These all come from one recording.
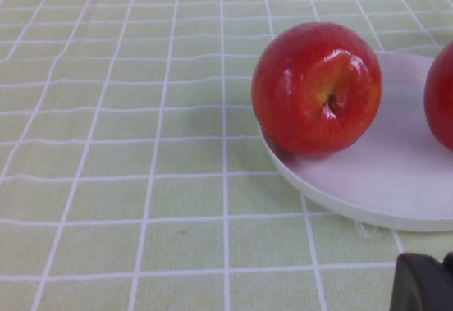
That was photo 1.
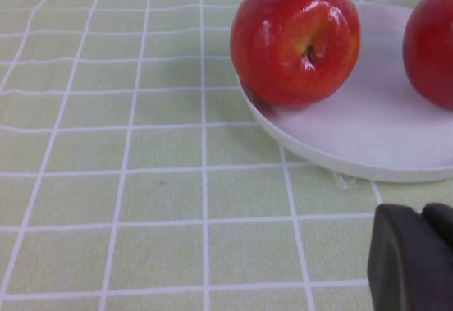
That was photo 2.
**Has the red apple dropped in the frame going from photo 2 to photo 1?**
yes

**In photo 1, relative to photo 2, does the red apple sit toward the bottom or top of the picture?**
bottom

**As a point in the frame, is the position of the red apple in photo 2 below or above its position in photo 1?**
above

